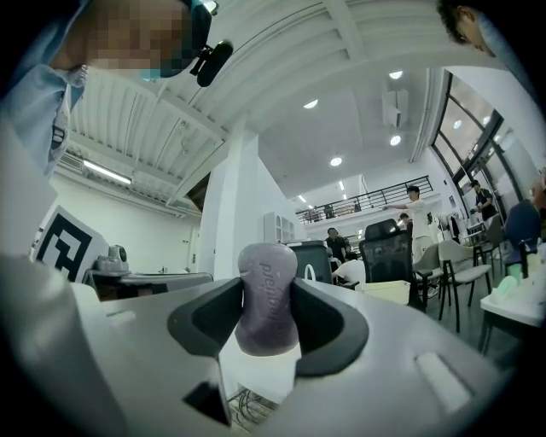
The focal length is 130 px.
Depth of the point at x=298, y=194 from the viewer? 715.3 centimetres
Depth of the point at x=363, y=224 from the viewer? 469.7 centimetres
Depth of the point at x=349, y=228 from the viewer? 504.7 centimetres
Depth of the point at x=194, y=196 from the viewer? 277.1 centimetres
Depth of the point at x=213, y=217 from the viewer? 162.9 centimetres
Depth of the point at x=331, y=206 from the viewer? 592.1 centimetres
